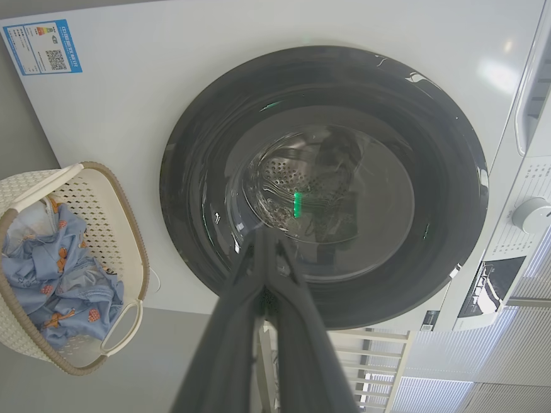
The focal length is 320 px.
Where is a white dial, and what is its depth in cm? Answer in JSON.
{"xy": [533, 217], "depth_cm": 43.0}
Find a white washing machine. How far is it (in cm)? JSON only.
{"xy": [367, 118], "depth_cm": 38.7}
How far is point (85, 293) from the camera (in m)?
0.46
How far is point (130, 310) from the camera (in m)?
0.55
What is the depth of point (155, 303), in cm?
68.5
